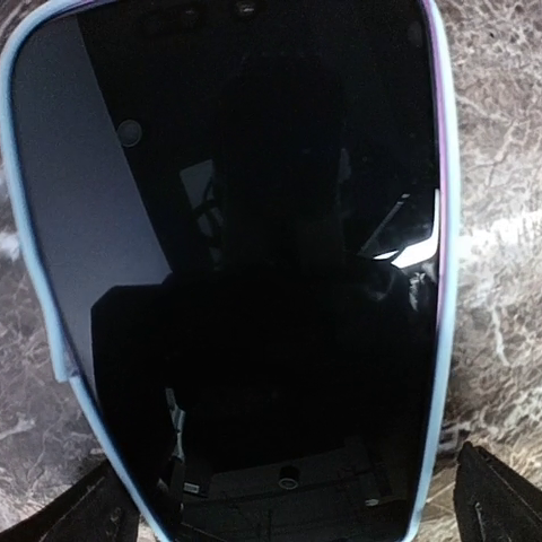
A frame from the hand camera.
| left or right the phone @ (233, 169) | left |
